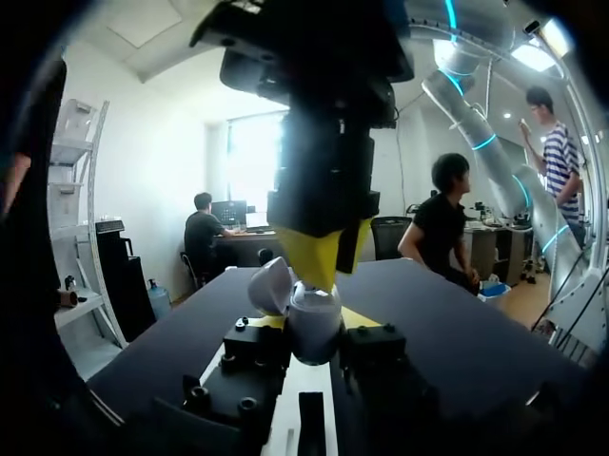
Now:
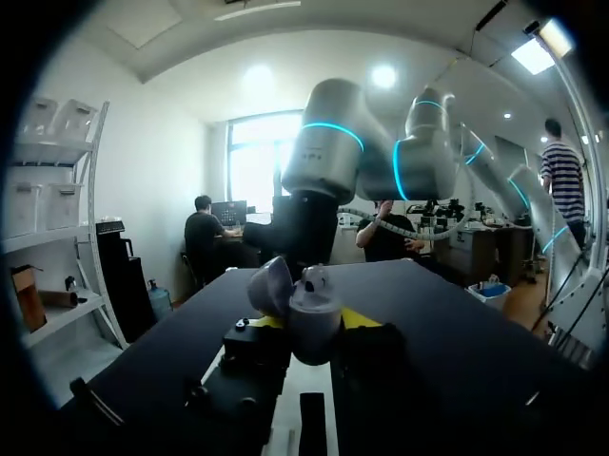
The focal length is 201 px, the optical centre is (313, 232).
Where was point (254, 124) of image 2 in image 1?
[254, 124]
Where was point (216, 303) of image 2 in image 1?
[215, 302]
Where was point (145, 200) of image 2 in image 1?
[144, 200]
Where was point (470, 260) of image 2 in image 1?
[470, 260]
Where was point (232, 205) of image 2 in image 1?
[232, 205]
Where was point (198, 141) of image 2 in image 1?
[198, 140]
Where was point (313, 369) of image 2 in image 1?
[313, 369]
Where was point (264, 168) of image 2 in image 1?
[263, 168]
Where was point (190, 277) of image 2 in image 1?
[190, 277]
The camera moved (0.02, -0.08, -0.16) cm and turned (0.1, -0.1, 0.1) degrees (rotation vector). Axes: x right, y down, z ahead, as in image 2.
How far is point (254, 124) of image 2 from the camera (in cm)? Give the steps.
In image 1: (254, 124)
Lens distortion: too large to triangulate
Depth ≈ 270.4 cm
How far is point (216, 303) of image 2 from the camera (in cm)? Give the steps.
In image 1: (215, 302)
Lens distortion: too large to triangulate
Depth ≈ 41.0 cm
